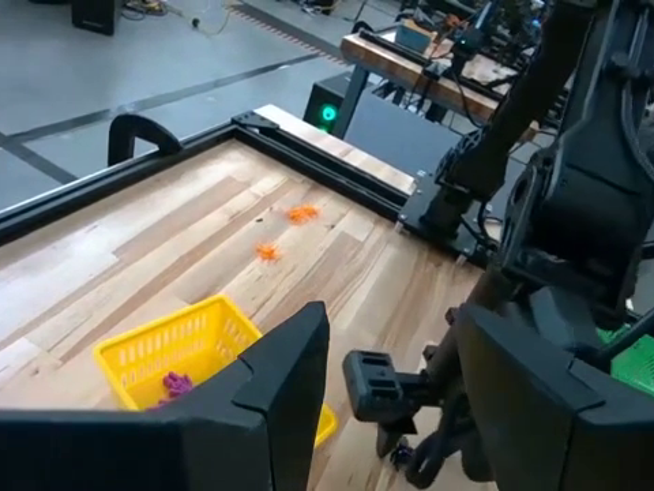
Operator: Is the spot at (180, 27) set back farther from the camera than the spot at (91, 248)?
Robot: Yes.
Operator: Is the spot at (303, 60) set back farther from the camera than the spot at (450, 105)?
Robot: Yes.
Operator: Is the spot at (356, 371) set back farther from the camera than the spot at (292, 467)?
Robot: Yes.
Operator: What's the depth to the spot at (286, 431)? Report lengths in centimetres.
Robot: Somewhere near 6.5 centimetres.
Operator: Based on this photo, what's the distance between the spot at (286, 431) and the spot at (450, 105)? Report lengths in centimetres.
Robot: 167.3 centimetres
